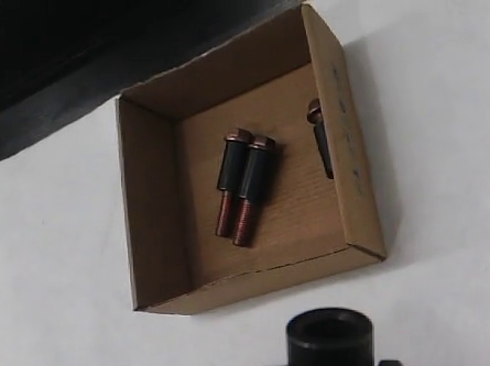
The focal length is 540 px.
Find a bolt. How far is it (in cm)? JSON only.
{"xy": [235, 159], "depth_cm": 34.5}
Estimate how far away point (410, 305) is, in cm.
29.8
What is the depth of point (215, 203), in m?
0.362
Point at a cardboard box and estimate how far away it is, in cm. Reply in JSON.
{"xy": [257, 82], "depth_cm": 36.5}
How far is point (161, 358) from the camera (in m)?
0.363
